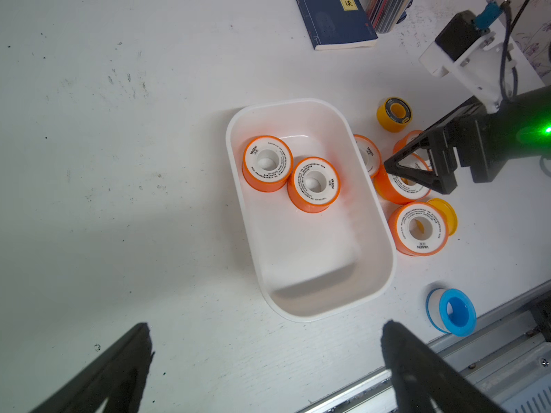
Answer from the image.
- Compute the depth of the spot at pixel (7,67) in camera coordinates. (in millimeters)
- 318 millimeters
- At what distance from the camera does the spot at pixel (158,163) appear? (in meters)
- 0.316 meters
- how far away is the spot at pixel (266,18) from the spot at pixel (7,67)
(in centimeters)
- 40.0 centimeters
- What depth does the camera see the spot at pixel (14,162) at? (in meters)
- 0.286 meters
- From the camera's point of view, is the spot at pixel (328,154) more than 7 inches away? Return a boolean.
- true
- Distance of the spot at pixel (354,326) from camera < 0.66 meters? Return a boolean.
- true
